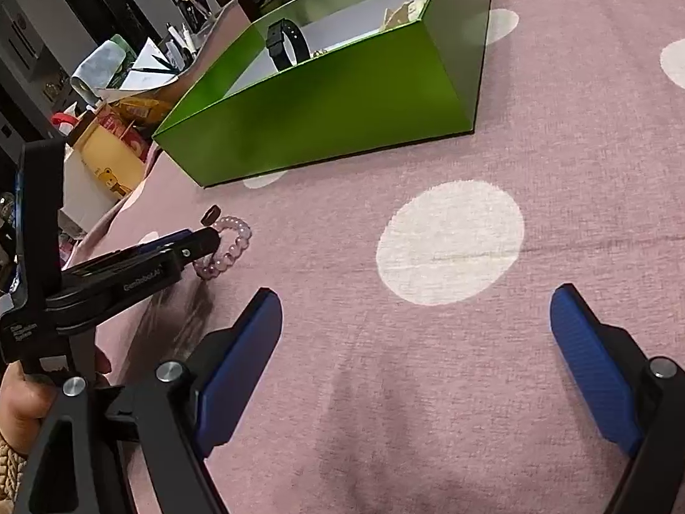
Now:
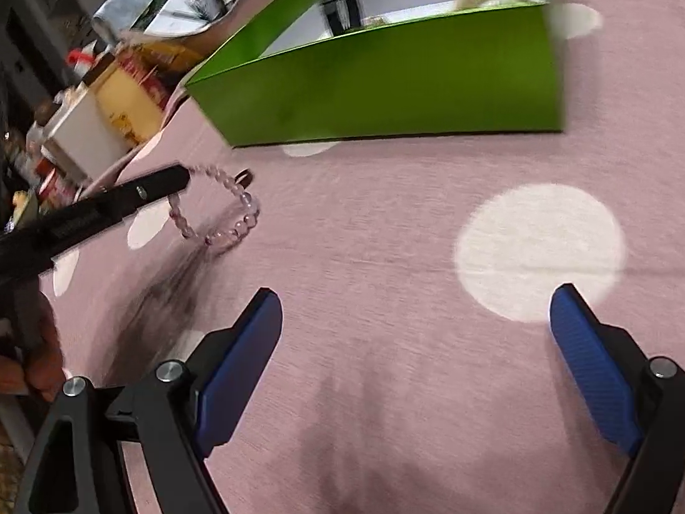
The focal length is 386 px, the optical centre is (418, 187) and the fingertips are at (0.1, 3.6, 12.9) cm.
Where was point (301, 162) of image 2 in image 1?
[258, 192]
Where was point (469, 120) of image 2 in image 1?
[390, 134]
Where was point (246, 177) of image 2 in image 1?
[214, 212]
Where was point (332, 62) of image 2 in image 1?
[279, 97]
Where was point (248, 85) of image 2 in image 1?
[210, 128]
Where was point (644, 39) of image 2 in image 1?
[560, 31]
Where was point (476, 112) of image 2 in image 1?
[394, 127]
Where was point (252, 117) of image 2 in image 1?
[216, 158]
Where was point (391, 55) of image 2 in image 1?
[326, 84]
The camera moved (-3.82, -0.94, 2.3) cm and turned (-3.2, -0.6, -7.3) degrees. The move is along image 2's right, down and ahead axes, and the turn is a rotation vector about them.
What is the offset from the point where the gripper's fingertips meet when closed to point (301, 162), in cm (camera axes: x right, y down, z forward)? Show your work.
Match in image 1: (258, 192)
Lens distortion: too large to triangulate
Depth ≈ 25.9 cm
Right of the camera ≈ -8.1 cm
Down from the camera ≈ -1.7 cm
Offset = (right, down, depth) − fingertips = (-8.1, -1.7, 25.9) − (0.1, 3.6, 12.9) = (-8.2, -5.3, 13.0) cm
Would the fingertips close on that exact spot? no
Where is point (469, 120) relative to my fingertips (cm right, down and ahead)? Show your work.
Match in image 1: (390, 134)
Lens distortion: small
Corrected for the turn = (390, 134) rotated by (3.2, 0.6, 7.3) degrees = (402, 109)
Shift in x = 402 − 469 = -67 px
Pixels from centre = 402 − 418 = -16 px
Depth = (focal length × move right − pixels from centre × move ahead) / shift = (386 × (-3.82) − (-16) × 2.3) / (-67) = (-1474.52 − (-36.8)) / (-67) = -1437.72 / (-67) = 21.5 cm
Right of the camera = (x − centre x) × depth / focal length = (469 − 418) × 21.5 / 386 = 2.8 cm
Down from the camera = (y − centre y) × depth / focal length = (120 − 187) × 21.5 / 386 = -3.7 cm
Offset = (right, down, depth) − fingertips = (2.8, -3.7, 21.5) − (0.1, 3.6, 12.9) = (2.7, -7.3, 8.6) cm
Would the fingertips close on that exact spot? no
